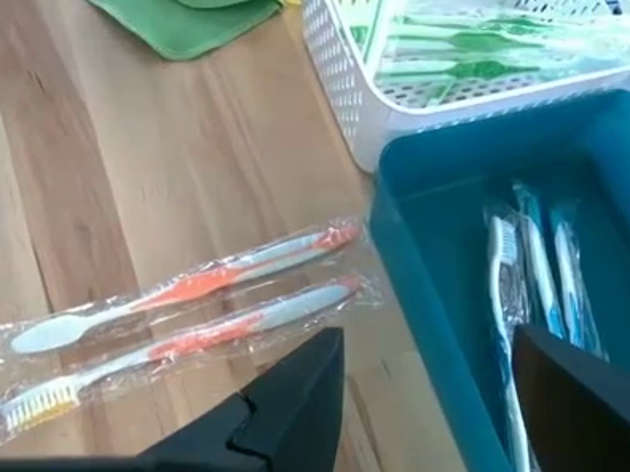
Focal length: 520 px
In image coordinates, the gripper lies on the following side of the green cloth seen at 189,8: right.
Sliding the white basket seen at 386,117 over to the green cloth seen at 189,8 would move it in the image in this vertical direction: up.
If the white basket seen at 386,117 were picked up and set down at the green cloth seen at 189,8, it would have traveled across the image to the left.
